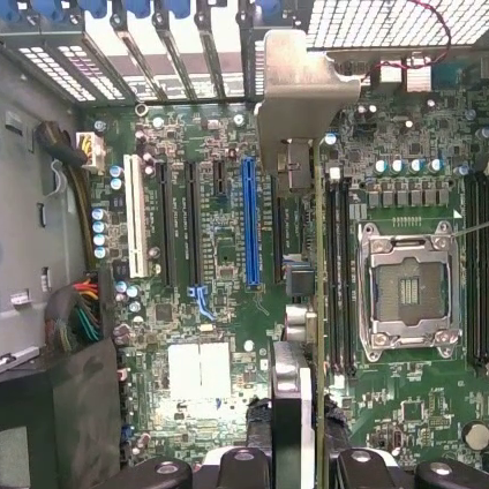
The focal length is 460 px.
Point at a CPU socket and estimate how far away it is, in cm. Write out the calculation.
Location: (407, 271)
Edges: (407, 235), (410, 347)
Size in pixels = sqrt((410 - 407)^2 + (347 - 235)^2) = 112 px
True size: about 8.3 cm
Depth = focal length * true size / size in pixels = 460 * 8.3 / 112 = 34.1 cm
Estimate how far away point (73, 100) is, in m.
0.310
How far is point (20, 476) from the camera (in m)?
0.210
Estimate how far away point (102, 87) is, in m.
0.289
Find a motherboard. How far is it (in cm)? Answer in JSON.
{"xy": [200, 242], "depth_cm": 33.2}
